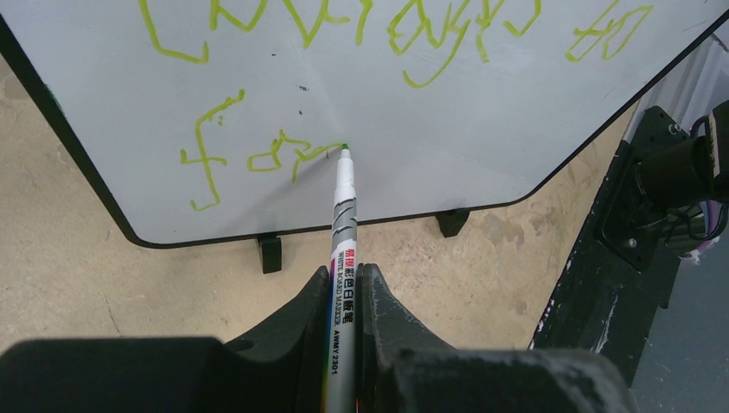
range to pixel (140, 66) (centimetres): 12.2
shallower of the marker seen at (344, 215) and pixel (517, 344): marker seen at (344, 215)
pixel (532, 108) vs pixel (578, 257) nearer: pixel (532, 108)
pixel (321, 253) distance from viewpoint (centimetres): 28.1
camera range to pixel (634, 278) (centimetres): 37.5
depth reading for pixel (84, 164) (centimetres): 15.3
